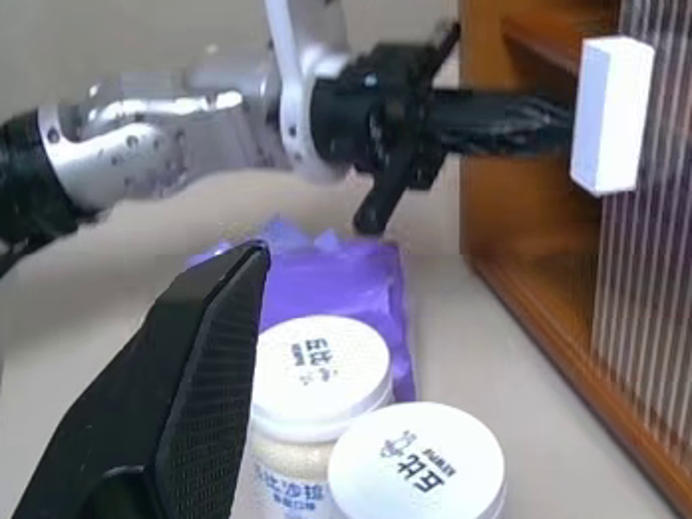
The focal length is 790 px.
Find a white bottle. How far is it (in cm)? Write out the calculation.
Location: (416, 470)
Opposite edges: (333, 509), (502, 509)
Size in pixels = 502 - 333 = 169 px
True size ≈ 4.8 cm
Distance from the camera = focal length · true size / size in pixels = 790 · 4.8 / 169 = 22.4 cm
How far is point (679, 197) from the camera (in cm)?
28.8
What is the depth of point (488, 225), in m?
0.46
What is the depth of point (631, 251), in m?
0.33
